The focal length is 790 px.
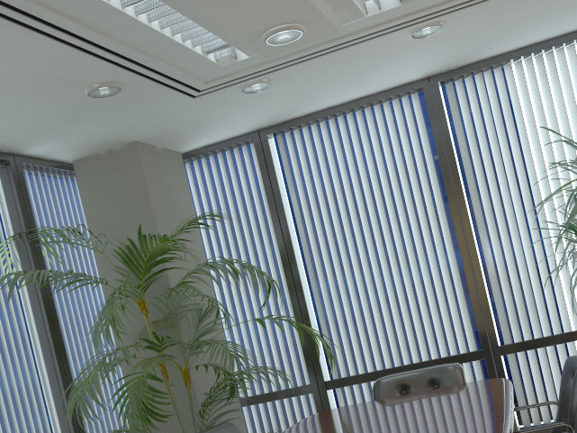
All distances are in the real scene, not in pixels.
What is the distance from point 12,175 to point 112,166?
0.85m

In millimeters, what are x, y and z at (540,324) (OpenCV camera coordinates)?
(2059, 876, 6364)

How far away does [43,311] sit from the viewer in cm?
583

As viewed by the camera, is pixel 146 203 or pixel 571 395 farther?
pixel 146 203

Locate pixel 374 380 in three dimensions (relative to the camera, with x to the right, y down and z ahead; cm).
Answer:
(73, 139, 665)

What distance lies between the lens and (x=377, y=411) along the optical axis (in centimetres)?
457

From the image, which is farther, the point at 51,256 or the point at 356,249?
the point at 356,249

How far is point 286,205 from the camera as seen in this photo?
277 inches

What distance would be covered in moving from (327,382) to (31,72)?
360 cm

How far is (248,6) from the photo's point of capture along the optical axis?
12.5ft

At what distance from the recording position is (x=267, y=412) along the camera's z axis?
7086 millimetres

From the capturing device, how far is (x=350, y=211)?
689 cm

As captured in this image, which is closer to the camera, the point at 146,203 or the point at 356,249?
the point at 146,203

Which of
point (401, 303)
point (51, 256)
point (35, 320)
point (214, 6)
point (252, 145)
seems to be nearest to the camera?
point (214, 6)

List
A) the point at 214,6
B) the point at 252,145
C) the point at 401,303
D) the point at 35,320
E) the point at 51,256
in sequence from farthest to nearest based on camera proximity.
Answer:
the point at 252,145 → the point at 401,303 → the point at 51,256 → the point at 35,320 → the point at 214,6

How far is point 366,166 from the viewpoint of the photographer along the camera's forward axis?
22.6 ft

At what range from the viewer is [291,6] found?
12.9 ft

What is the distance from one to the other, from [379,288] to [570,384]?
272cm

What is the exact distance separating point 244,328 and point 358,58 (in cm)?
271

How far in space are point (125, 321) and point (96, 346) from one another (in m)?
0.80

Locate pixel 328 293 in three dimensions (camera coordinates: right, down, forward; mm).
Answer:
(348, 672, 6951)

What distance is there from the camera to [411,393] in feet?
16.4

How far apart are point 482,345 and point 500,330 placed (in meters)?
0.23
